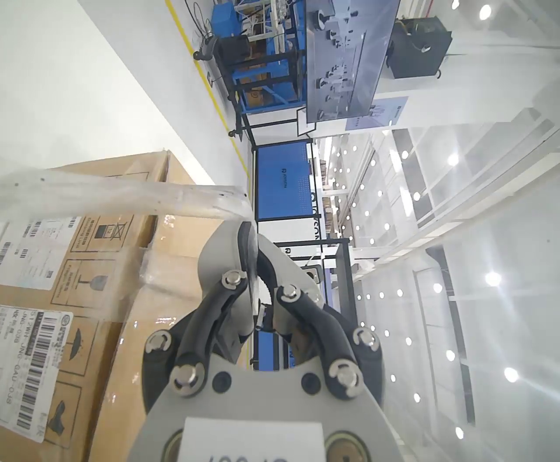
- Depth estimate for pixel [369, 52], please.
(A) 4 feet
(B) 7 feet
- (B)
- Next: pixel [477, 318] or pixel [377, 66], which is closer to the camera?
(A) pixel [477, 318]
(B) pixel [377, 66]
- (B)
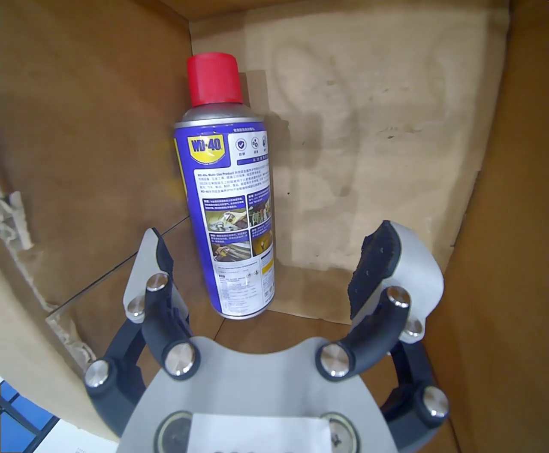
- Next: the spray can at [231, 192] or pixel [320, 308], which is closer to the camera?
(A) the spray can at [231, 192]
(B) pixel [320, 308]
- (A)
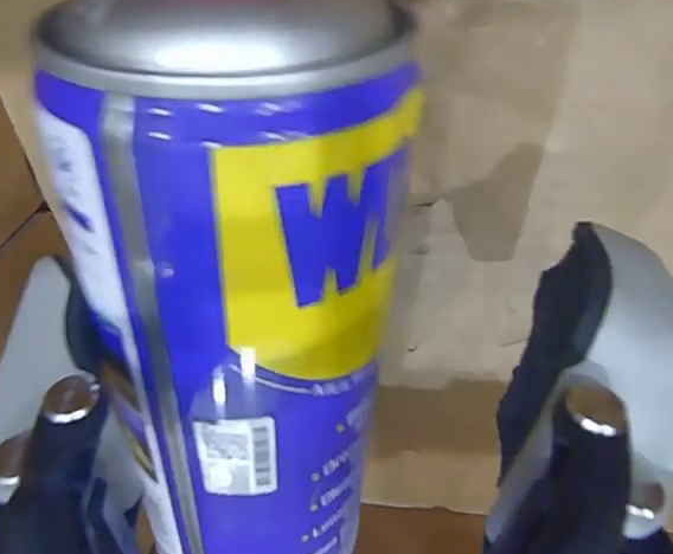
- Next: pixel [273, 32] or pixel [110, 426], which is closer to the camera?
(A) pixel [110, 426]
(B) pixel [273, 32]
- (B)
